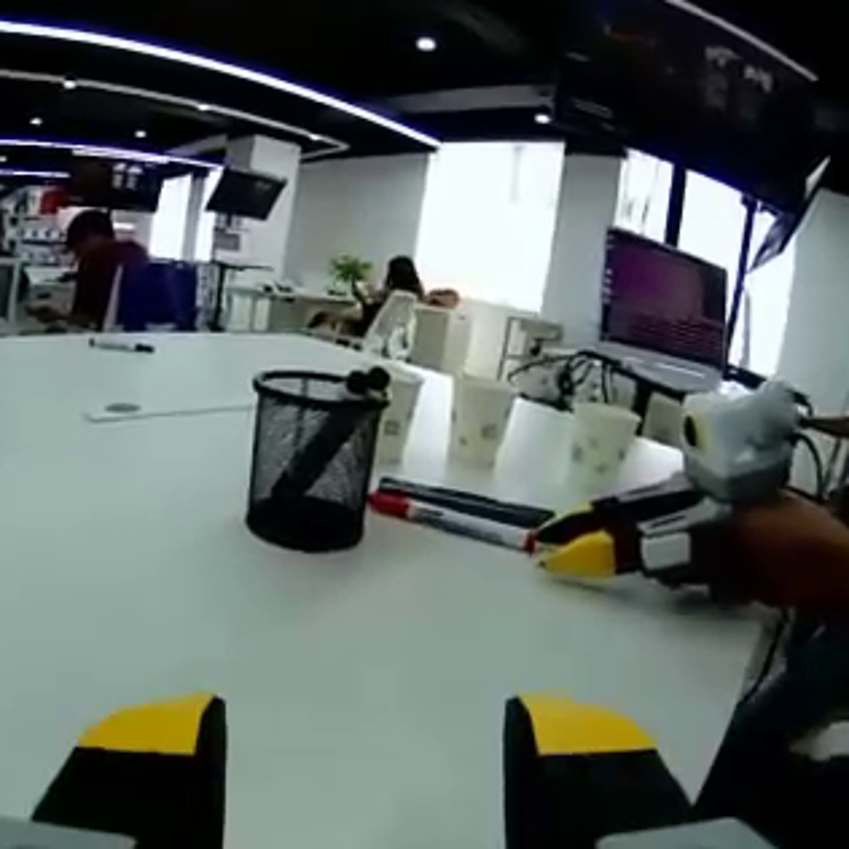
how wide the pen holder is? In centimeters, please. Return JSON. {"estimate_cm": 7.3}
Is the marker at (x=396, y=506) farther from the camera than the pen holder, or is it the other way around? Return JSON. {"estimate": "marker"}
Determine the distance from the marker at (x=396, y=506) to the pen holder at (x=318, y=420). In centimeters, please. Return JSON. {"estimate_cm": 12.2}
